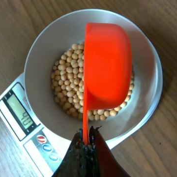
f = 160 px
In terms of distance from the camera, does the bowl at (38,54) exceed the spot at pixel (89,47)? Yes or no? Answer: Yes.
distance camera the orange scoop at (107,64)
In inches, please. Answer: About 3.7 in from the camera.
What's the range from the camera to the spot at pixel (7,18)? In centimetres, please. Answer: It's about 24.8 cm away.
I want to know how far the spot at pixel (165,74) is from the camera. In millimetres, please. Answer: 204 mm or so.
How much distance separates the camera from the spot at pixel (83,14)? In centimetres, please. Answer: The depth is 14.2 cm.
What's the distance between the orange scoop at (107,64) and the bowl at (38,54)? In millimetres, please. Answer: About 86 mm, straight-line.
